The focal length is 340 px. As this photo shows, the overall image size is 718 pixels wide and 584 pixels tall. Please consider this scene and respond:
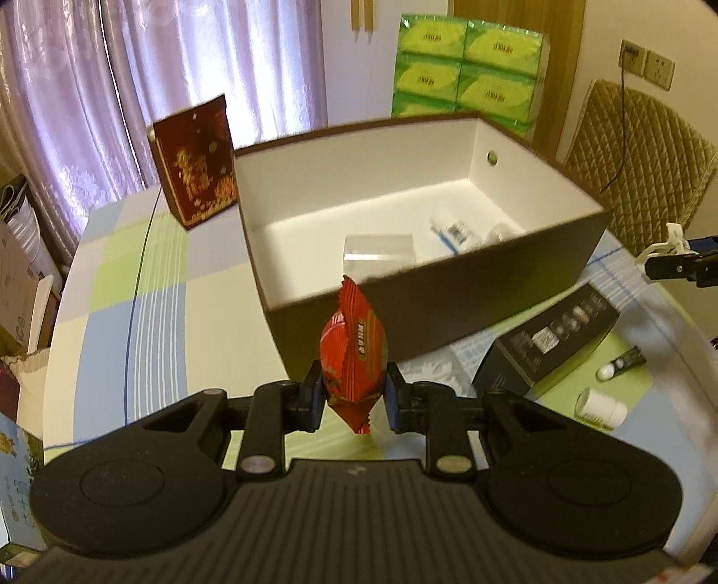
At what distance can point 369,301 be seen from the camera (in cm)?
20.4

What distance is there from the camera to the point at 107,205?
486mm

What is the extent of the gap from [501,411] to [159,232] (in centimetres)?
48.4

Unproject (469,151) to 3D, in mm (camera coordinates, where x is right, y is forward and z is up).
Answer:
(167, 450, 203)

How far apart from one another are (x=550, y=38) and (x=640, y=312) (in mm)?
744

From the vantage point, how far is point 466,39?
1.398ft

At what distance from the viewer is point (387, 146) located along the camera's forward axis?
1.314ft

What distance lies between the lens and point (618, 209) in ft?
2.251

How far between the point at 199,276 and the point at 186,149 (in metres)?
0.156

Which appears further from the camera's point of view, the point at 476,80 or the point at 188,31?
the point at 188,31

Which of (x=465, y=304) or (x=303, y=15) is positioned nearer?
(x=465, y=304)

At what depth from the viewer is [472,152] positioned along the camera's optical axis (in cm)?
45.4

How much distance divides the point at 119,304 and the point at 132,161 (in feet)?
3.579

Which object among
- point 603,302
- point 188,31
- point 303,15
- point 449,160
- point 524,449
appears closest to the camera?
point 524,449

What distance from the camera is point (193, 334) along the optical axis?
0.309 meters

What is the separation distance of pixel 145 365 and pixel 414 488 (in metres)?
0.322

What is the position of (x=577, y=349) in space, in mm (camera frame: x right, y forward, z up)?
(160, 202, -45)

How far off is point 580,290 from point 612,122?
2.463 feet

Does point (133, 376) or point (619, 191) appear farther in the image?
point (619, 191)

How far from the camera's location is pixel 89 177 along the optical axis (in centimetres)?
102.4

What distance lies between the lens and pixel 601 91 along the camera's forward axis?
1.953 ft

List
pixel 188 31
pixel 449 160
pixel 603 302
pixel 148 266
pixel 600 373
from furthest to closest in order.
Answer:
pixel 188 31 > pixel 449 160 > pixel 148 266 > pixel 600 373 > pixel 603 302

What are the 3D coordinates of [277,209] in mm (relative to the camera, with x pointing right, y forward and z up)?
(-101, 410, 99)
